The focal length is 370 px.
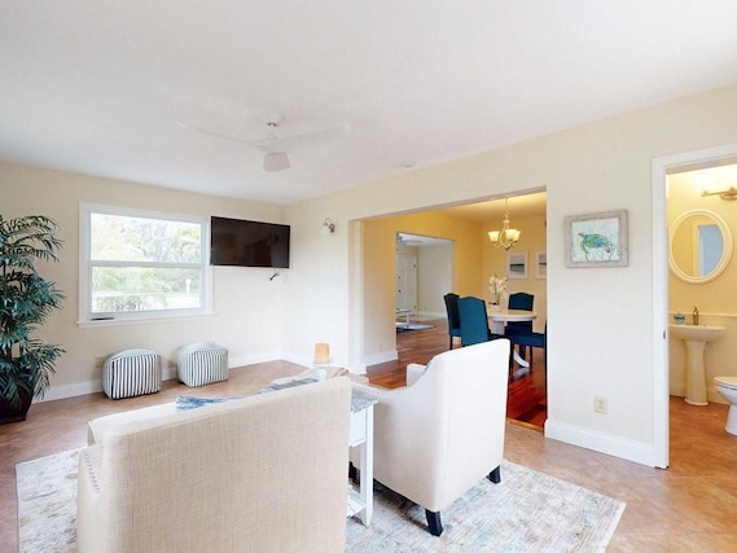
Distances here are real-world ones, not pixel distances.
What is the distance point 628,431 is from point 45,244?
5072mm

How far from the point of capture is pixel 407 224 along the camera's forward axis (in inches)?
230

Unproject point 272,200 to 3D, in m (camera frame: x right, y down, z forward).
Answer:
(-1.38, -1.10, 5.28)

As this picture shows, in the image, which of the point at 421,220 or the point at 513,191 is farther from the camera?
the point at 421,220

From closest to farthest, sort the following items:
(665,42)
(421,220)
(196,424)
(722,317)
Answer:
(196,424)
(665,42)
(722,317)
(421,220)

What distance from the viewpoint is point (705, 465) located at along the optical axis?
2389 mm

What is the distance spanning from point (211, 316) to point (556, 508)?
14.4ft

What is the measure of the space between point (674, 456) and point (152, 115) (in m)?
4.31

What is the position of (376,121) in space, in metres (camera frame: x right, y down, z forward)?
(0.06, -1.13, 2.66)

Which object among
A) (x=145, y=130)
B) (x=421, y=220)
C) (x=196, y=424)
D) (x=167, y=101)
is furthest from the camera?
(x=421, y=220)

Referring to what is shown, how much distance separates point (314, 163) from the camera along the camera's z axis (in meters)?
3.63

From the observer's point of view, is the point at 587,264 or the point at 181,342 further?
the point at 181,342

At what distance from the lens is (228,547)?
1062mm

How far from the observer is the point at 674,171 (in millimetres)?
2424

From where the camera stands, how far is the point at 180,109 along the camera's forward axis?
246 centimetres

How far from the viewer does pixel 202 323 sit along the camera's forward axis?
4863mm

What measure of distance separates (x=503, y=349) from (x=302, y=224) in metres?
3.86

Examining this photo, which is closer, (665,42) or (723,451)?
(665,42)

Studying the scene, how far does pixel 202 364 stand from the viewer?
426 centimetres

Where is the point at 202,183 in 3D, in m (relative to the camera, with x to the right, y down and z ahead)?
(-1.96, -1.10, 4.33)

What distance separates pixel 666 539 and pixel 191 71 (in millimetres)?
3375

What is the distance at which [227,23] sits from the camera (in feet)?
5.41

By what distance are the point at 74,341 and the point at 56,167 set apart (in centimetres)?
181
